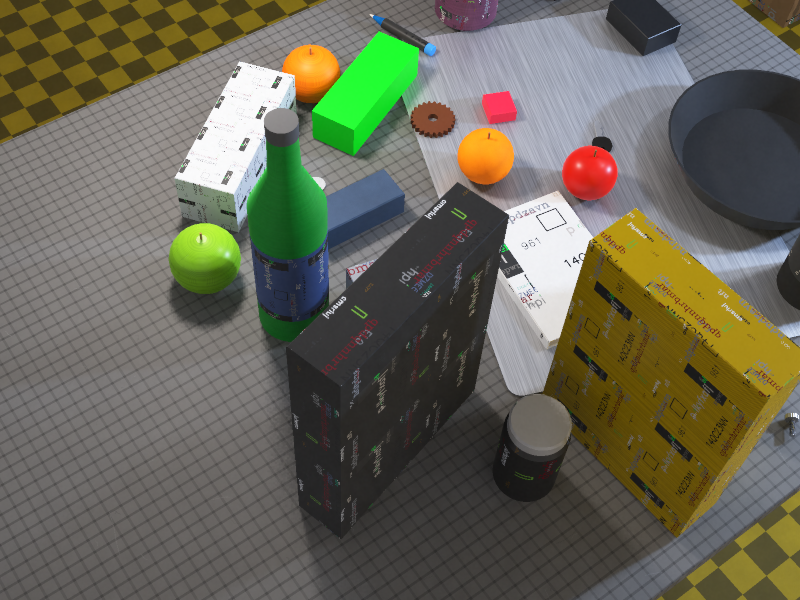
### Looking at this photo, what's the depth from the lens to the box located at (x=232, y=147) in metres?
Somewhere near 1.24m.

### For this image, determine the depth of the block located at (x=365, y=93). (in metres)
The camera is 1.32m from the block located at (x=365, y=93).

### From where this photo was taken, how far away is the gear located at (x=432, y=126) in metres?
That's 1.35m.

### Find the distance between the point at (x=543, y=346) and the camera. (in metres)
I'd estimate 1.19m.

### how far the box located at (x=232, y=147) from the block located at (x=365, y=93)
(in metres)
Looks like 0.18m.

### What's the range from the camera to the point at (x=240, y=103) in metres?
Roughly 1.27m from the viewpoint.

